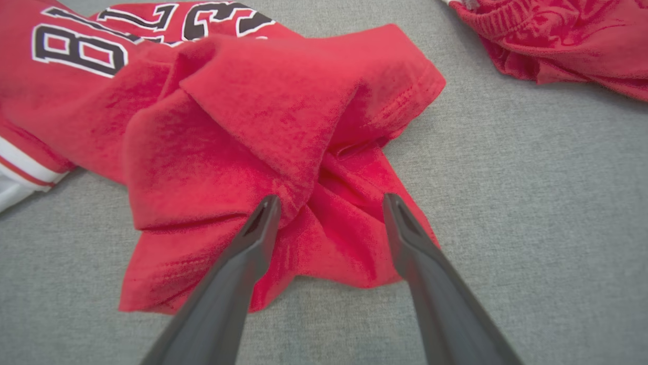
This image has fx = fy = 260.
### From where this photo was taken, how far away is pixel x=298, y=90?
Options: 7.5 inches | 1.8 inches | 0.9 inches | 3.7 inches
3.7 inches

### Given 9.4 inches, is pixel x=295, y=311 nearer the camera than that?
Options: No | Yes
Yes

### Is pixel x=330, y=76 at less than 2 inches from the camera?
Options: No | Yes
No

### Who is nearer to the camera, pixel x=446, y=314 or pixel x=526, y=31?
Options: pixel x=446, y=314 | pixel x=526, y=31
pixel x=446, y=314

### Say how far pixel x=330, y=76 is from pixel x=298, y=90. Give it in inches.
0.5 inches.

